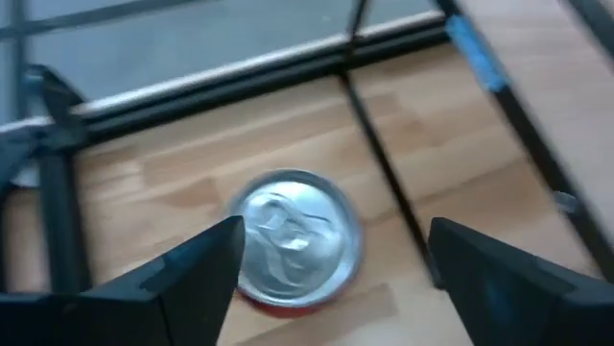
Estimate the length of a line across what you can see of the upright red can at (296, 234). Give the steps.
Actual size ~ 5.4 cm
Edge pixels: (288, 169), (305, 307)
Size in pixels = sqrt((305 - 288)**2 + (307 - 169)**2) = 139 px
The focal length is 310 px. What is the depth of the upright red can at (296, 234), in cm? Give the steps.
Distance from the camera = focal length * actual size / size in pixels = 310 * 5.4 / 139 = 12.0 cm
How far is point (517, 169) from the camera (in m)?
0.269
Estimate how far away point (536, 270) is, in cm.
6.7
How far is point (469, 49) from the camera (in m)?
0.133
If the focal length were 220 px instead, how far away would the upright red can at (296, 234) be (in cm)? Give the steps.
Distance from the camera = focal length * actual size / size in pixels = 220 * 5.4 / 139 = 8.5 cm
